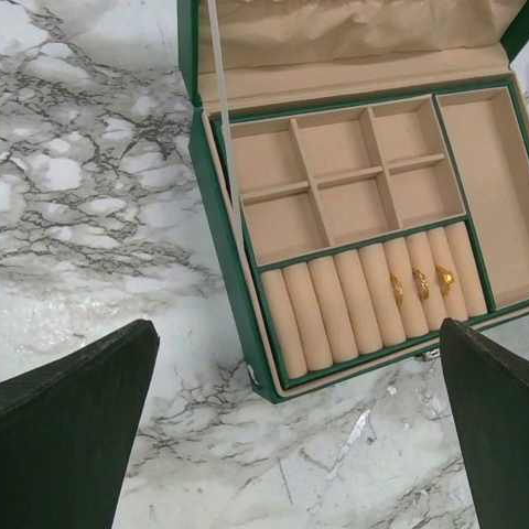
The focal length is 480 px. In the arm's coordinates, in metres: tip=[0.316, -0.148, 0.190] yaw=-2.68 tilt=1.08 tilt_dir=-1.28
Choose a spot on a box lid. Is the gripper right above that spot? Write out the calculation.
Box lid: pixel (281, 33)
Where the gripper would land: (225, 344)
Offset right in the picture ≈ 0.012 m
Offset up in the picture ≈ 0.161 m
Picture right, in the arm's axes = (cos(yaw), sin(yaw)) = (cos(-2.68), sin(-2.68)) = (-0.895, -0.445)
Picture up, in the arm's axes = (-sin(yaw), cos(yaw)) = (0.445, -0.895)
Move = offset right * picture right + offset up * picture up = 0.012 * (-0.895, -0.445) + 0.161 * (0.445, -0.895) = (0.061, -0.149) m
New position = tip + move = (0.316, -0.148) + (0.061, -0.149) = (0.377, -0.297) m
Distance to move = sqrt(0.061^2 + (-0.149)^2) = 0.161 m
Lined up (within 0.02 m)? 0.161 >= 0.02, so no
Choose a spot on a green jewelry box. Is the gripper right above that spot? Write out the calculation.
Green jewelry box: pixel (398, 236)
Where the gripper would land: (225, 344)
Offset right in the picture ≈ 0.096 m
Offset up in the picture ≈ 0.065 m
Picture right, in the arm's axes = (cos(yaw), sin(yaw)) = (cos(-2.68), sin(-2.68)) = (-0.895, -0.445)
Picture up, in the arm's axes = (-sin(yaw), cos(yaw)) = (0.445, -0.895)
Move = offset right * picture right + offset up * picture up = 0.096 * (-0.895, -0.445) + 0.065 * (0.445, -0.895) = (-0.057, -0.101) m
New position = tip + move = (0.316, -0.148) + (-0.057, -0.101) = (0.259, -0.249) m
Distance to move = sqrt((-0.057)^2 + (-0.101)^2) = 0.116 m
Lined up (within 0.02 m)? 0.116 >= 0.02, so no
